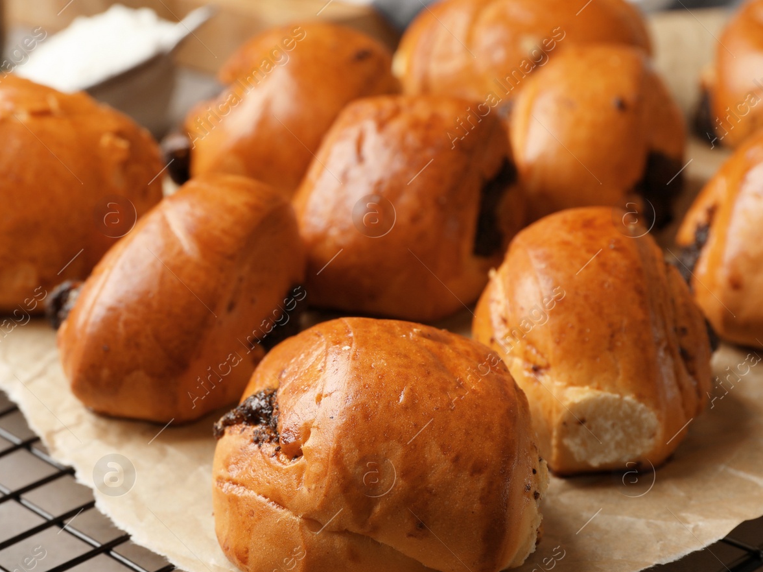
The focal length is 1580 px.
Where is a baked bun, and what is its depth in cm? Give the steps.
Pixel: (377, 464)
Edge pixels: (212, 479), (533, 445)
Size in pixels = sqrt((533 - 212)**2 + (479 - 445)**2) = 323 px
Actual size ~ 8.0 cm
Distance from the camera = focal length * actual size / size in pixels = 1580 * 8.0 / 323 = 39.1 cm
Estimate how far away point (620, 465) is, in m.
0.438
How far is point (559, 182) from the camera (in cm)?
53.2
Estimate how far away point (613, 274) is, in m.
0.435
